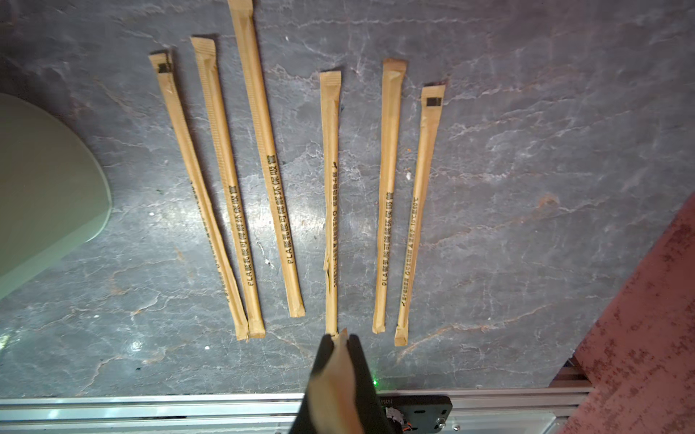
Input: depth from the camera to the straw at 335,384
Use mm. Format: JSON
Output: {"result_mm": 72}
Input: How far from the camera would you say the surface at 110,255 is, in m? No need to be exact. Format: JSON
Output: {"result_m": 0.20}
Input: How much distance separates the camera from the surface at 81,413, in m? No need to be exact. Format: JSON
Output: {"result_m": 0.29}
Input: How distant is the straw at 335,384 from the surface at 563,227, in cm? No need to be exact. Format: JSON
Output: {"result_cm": 27}
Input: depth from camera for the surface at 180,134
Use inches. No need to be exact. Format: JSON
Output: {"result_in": 6}
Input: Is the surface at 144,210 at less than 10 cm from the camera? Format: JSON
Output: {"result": false}
